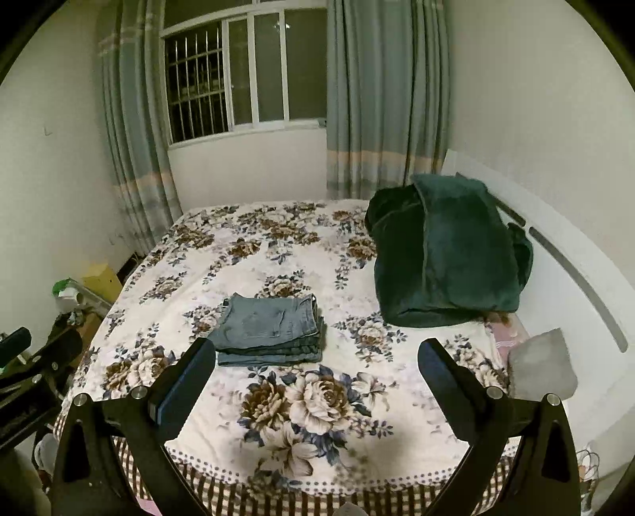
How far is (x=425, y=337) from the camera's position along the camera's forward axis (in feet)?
2.51

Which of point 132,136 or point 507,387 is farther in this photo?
point 132,136

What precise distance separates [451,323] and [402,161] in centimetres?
128.0

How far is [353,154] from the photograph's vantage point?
1578mm

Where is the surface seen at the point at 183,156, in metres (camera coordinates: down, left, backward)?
(-0.917, 1.086, -1.627)

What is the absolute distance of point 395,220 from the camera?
96.6 centimetres

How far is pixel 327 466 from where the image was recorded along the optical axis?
1.479 feet

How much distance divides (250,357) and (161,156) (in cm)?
177.9

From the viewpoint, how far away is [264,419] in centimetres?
55.5

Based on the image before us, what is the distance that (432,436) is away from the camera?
0.49 m

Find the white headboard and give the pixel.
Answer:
(576,270)

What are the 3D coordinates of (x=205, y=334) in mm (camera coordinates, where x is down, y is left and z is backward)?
(232, 389, -774)

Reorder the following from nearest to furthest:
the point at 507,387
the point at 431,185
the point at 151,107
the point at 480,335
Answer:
1. the point at 507,387
2. the point at 480,335
3. the point at 431,185
4. the point at 151,107

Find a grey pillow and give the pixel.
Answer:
(542, 365)

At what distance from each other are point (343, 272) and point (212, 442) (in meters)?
0.81

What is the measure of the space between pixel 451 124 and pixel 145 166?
7.891ft

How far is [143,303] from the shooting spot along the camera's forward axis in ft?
2.94

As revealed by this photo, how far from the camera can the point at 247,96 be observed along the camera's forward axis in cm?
151.0

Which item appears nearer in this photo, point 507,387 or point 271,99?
point 507,387
